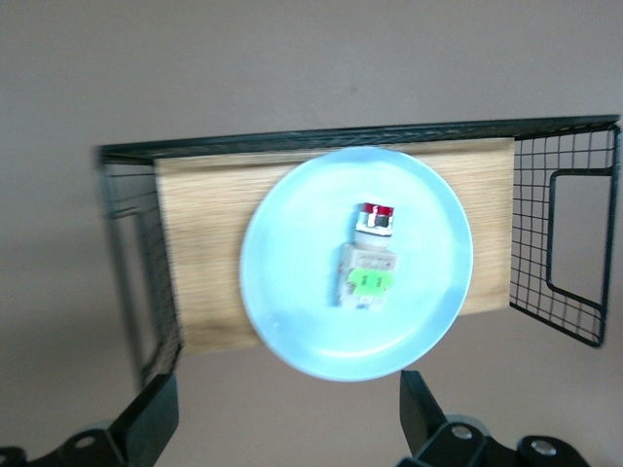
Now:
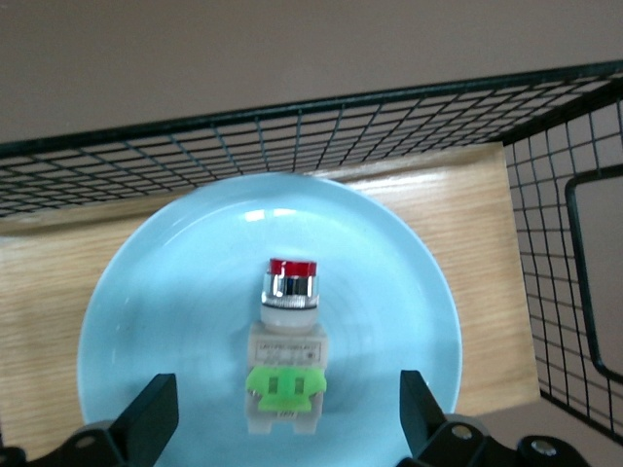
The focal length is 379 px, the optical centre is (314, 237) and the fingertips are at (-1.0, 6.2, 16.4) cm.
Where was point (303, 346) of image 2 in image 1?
[384, 259]
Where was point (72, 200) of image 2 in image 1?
[234, 152]
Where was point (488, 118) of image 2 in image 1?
[510, 129]
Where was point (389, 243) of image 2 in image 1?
[436, 199]
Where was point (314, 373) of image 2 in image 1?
[388, 275]
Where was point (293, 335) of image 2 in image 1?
[378, 251]
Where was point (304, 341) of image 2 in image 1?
[385, 256]
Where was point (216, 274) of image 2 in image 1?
[324, 209]
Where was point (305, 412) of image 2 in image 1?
[379, 298]
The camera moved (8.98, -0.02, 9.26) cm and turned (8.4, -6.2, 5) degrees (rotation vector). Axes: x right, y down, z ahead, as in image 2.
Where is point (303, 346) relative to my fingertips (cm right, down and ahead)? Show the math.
Match in image 1: (384, 259)
Lens distortion: small
Corrected for the turn = (384, 259) rotated by (-8.4, 6.2, -5) degrees = (433, 309)
Shift in x = 433 - 303 = 130 px
Pixels from centre = 433 - 314 = 119 px
Depth = (focal length * move right - pixels from centre * move ahead) / shift = (379 * 8.98 - 119 * 9.26) / 130 = (3403.42 - 1101.94) / 130 = 2301.48 / 130 = 17.7 cm
Right of the camera = (x - centre x) * depth / focal length = (303 - 314) * 17.7 / 379 = -0.5 cm
Down from the camera = (y - centre y) * depth / focal length = (346 - 237) * 17.7 / 379 = 5.1 cm
Offset = (right, down, depth) - fingertips = (-0.5, 5.1, 17.7) - (-1.0, 6.2, 16.4) = (0.5, -1.1, 1.3) cm
Between the fingers? maybe
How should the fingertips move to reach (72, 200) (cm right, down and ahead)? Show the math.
Match in image 1: (234, 152)
Lens distortion: small
Corrected for the turn = (234, 152) rotated by (-8.4, 6.2, -5) degrees = (273, 215)
Shift in x = 273 - 72 = 201 px
Pixels from centre = 273 - 314 = -41 px
Depth = (focal length * move right - pixels from centre * move ahead) / shift = (379 * 8.98 - (-41) * 9.26) / 201 = (3403.42 - (-379.66)) / 201 = 3783.08 / 201 = 18.8 cm
Right of the camera ≈ -12.2 cm
Down from the camera ≈ -1.9 cm
Offset = (right, down, depth) - fingertips = (-12.2, -1.9, 18.8) - (-1.0, 6.2, 16.4) = (-11.2, -8.1, 2.4) cm
Between the fingers? no
